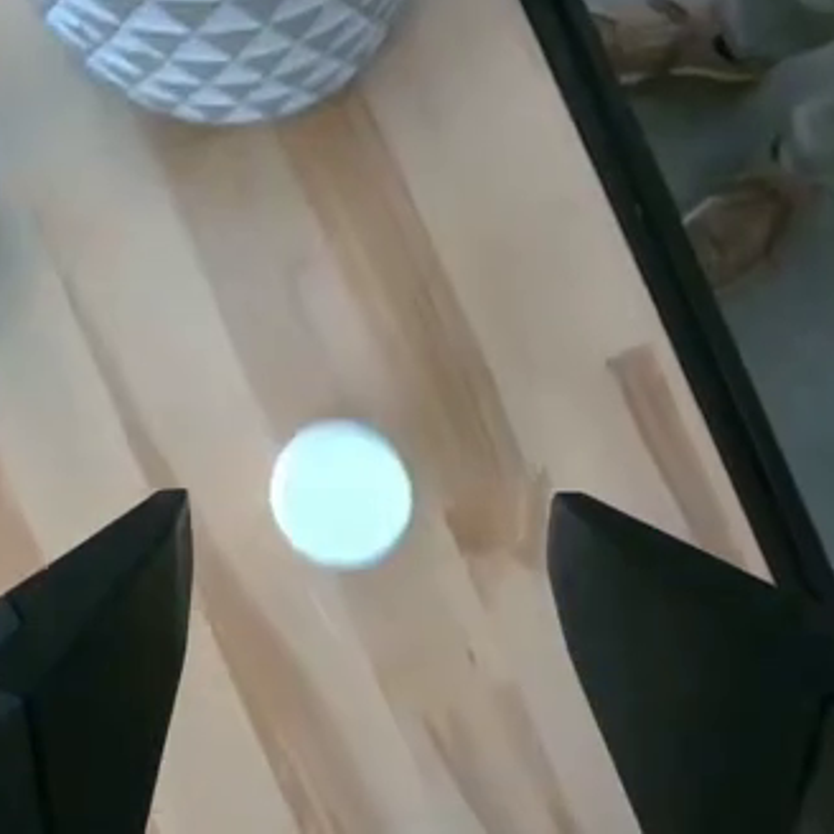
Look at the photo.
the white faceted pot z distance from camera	8 inches.
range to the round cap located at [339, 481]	9 inches.
